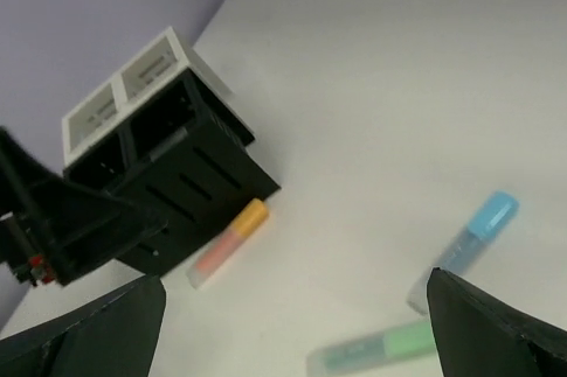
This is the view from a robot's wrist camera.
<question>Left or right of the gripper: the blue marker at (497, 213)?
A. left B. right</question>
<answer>B</answer>
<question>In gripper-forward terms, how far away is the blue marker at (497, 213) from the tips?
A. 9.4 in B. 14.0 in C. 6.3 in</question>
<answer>C</answer>
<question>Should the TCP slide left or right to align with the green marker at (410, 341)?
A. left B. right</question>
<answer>B</answer>
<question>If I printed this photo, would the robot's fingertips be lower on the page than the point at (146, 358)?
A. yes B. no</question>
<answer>B</answer>
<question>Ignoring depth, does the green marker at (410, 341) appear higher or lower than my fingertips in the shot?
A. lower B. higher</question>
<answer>A</answer>
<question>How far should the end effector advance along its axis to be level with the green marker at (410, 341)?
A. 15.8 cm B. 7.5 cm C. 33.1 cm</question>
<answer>B</answer>
